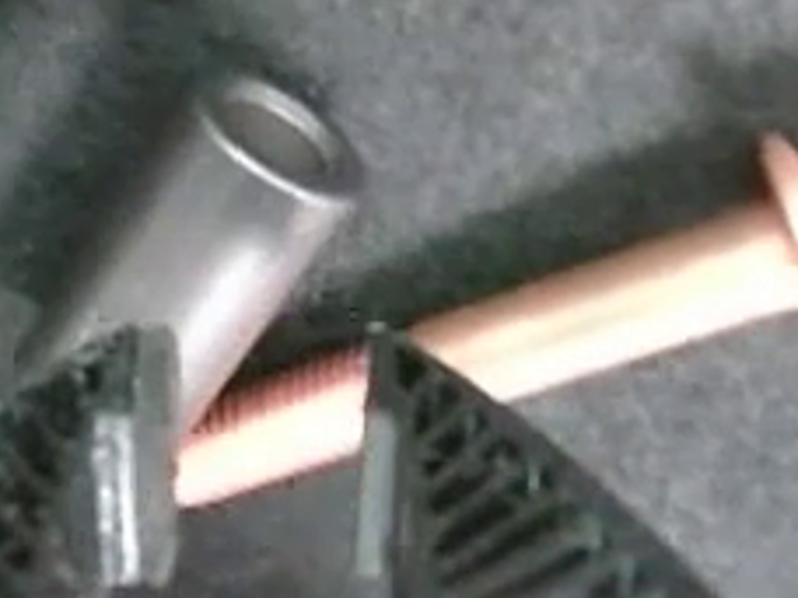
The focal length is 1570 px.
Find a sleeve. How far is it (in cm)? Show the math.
Location: (222, 218)
Edges: (116, 198), (279, 313)
Apparent size = √((279 - 116)² + (313 - 198)²) = 199 px
Actual size ≈ 1.8 cm
Depth = focal length · actual size / apparent size = 1570 · 1.8 / 199 = 14.2 cm
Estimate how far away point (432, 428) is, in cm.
11.7
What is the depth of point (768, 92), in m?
0.144
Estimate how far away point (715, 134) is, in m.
0.146
